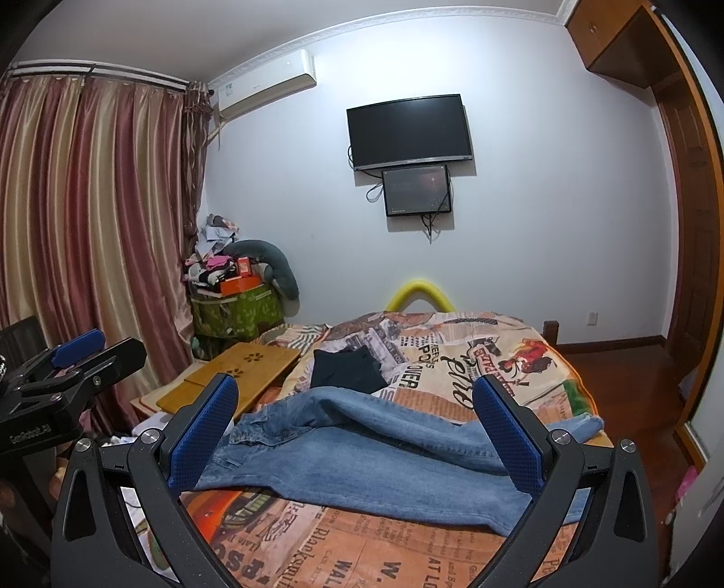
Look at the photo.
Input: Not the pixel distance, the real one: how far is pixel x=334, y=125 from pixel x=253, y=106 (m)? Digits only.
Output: 0.77
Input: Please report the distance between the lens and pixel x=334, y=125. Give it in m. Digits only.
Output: 1.61
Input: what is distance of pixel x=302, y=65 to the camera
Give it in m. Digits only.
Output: 1.40
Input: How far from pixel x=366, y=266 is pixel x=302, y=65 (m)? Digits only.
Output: 1.51
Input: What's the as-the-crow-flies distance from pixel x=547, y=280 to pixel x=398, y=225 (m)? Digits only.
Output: 1.03
